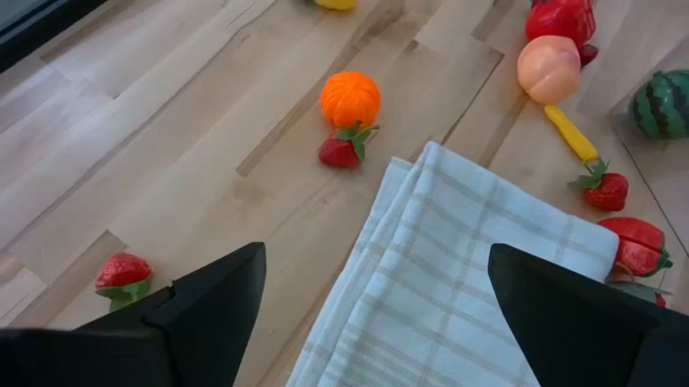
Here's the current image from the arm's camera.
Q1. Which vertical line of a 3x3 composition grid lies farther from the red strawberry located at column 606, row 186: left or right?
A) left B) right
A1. A

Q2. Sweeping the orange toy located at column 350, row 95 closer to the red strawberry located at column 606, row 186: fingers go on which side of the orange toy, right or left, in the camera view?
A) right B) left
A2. B

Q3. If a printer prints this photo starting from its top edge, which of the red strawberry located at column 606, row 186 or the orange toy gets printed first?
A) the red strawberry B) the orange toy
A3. B

